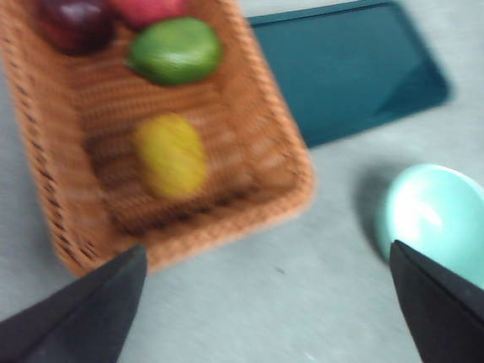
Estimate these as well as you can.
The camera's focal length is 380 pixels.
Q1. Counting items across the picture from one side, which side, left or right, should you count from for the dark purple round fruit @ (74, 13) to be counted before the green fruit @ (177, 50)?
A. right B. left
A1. B. left

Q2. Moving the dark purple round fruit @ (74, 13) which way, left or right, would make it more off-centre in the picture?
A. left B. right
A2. A. left

